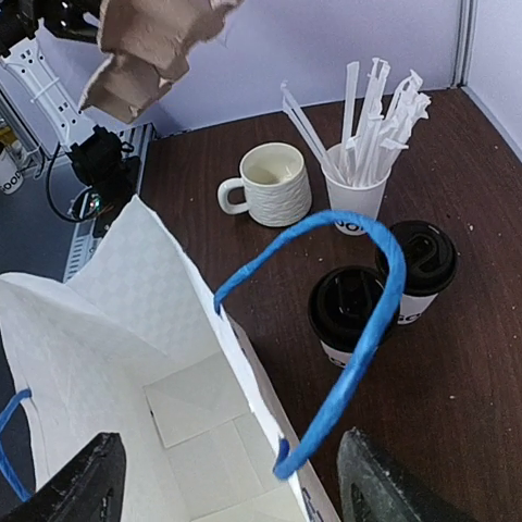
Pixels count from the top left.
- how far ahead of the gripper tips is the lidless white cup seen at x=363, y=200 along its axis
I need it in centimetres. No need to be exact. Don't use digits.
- thirty-six centimetres
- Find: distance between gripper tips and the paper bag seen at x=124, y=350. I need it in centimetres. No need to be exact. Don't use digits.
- twenty-eight centimetres
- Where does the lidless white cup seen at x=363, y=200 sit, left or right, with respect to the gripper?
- right
